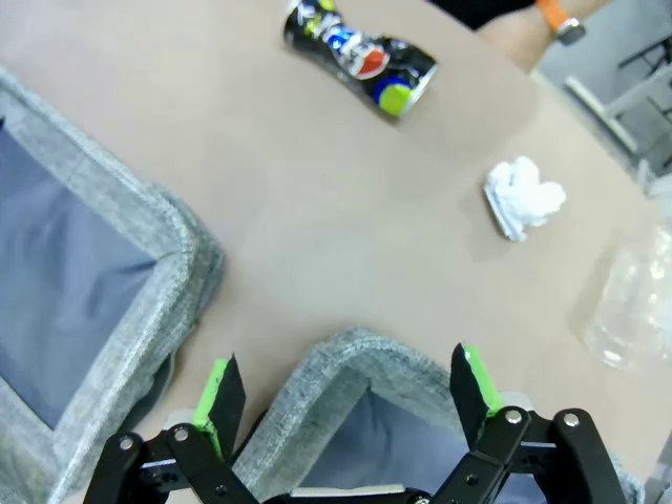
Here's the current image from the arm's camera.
Guess how far the dark blue can near (361, 54) is from the lens. Report lengths in cm.
Answer: Depth: 23.2 centimetres.
Guess how far the point at (261, 113) is from the lens. Report lengths in cm.
Answer: Depth: 26.1 centimetres.
Guess how far the point at (41, 318) is from the lens. Report lengths in cm.
Answer: Depth: 21.6 centimetres.
Guess how far the point at (563, 368) is from the lens. Report lengths in cm.
Answer: Depth: 26.8 centimetres.
Guess how far the point at (636, 141) is from the lens. Report lengths in cm.
Answer: Depth: 153.9 centimetres.
Guess how far the point at (85, 312) is from the lens. Report lengths in cm.
Answer: Depth: 22.1 centimetres.
Distance between the dark blue can near (361, 54) and the point at (39, 148) please
Report lengths in cm.
Answer: My estimate is 25.0 centimetres.
